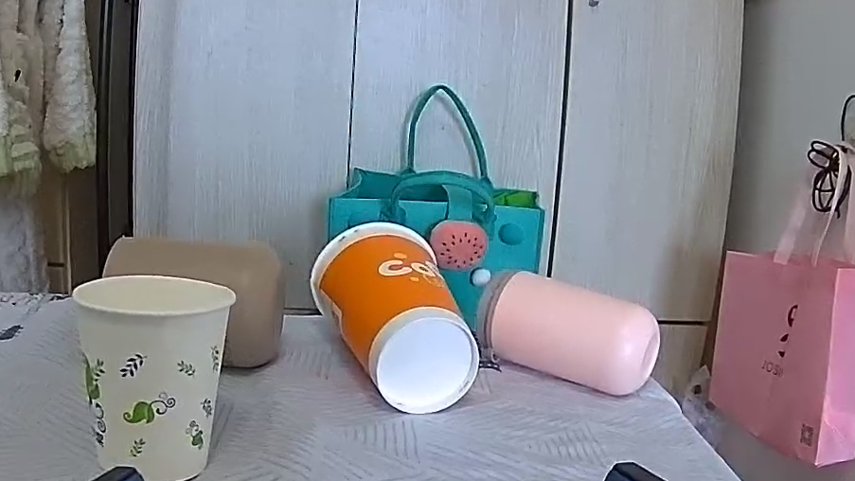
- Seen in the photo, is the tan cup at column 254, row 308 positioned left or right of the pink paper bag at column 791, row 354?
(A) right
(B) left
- (B)
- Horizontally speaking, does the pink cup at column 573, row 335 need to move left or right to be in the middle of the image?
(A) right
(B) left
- (B)
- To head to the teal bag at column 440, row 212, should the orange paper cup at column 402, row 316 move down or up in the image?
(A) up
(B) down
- (A)
